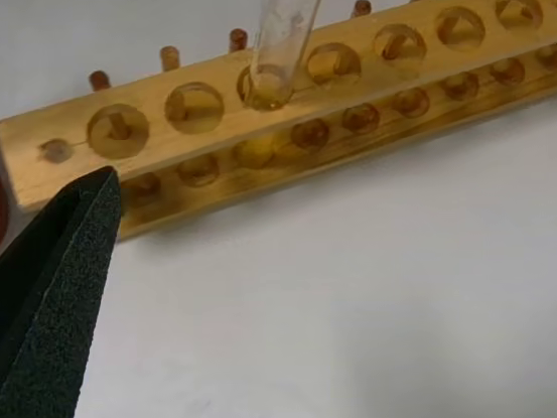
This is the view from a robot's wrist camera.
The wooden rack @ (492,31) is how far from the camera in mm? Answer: 275 mm
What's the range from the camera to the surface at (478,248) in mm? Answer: 338 mm
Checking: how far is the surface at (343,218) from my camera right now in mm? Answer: 339 mm
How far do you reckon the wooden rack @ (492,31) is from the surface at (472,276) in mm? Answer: 127 mm
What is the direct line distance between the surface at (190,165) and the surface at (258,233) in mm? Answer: 48 mm
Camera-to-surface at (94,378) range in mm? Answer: 309 mm
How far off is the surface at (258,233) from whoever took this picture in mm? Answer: 334 mm
